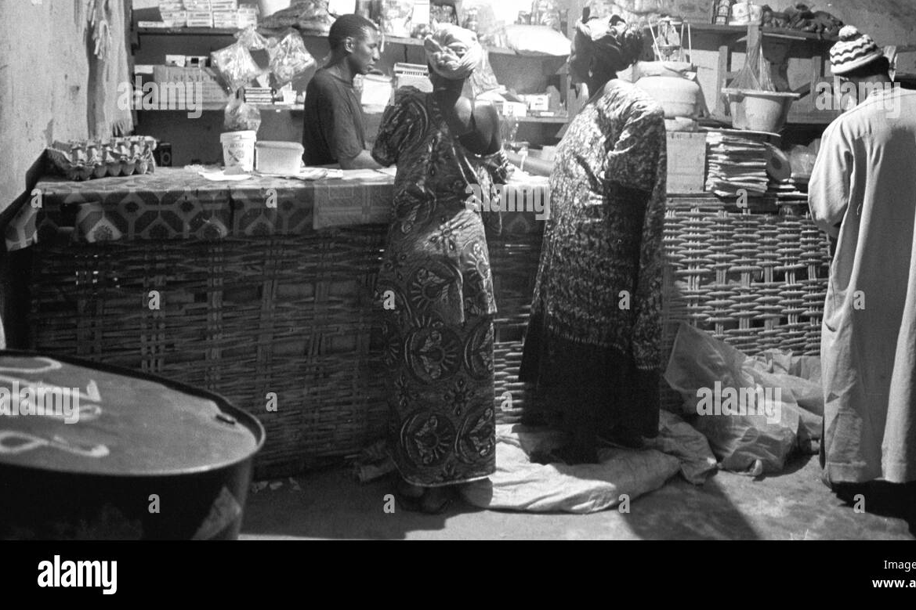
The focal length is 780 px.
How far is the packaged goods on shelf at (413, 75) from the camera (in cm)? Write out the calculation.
Opposite edges: (394, 84), (432, 84)
Actual size ≈ 25.8 cm
Size in the image = 432 - 394 = 38 px
Depth = focal length * actual size / size in the image = 780 * 25.8 / 38 = 529.6 cm
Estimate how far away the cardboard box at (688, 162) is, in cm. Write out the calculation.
Opposite edges: (686, 131), (686, 194)
Actual size ≈ 33.7 cm
Size in the image = 194 - 131 = 63 px
Depth = focal length * actual size / size in the image = 780 * 33.7 / 63 = 417.2 cm
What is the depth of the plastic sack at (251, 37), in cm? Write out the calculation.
Opposite edges: (242, 28), (261, 50)
Actual size ≈ 18.6 cm
Size in the image = sqrt((261 - 242)^2 + (50 - 28)^2) = 29 px
Depth = focal length * actual size / size in the image = 780 * 18.6 / 29 = 500.3 cm
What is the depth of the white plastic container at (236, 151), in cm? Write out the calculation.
Opposite edges: (240, 131), (240, 171)
Actual size ≈ 17.1 cm
Size in the image = 171 - 131 = 40 px
Depth = focal length * actual size / size in the image = 780 * 17.1 / 40 = 333.5 cm
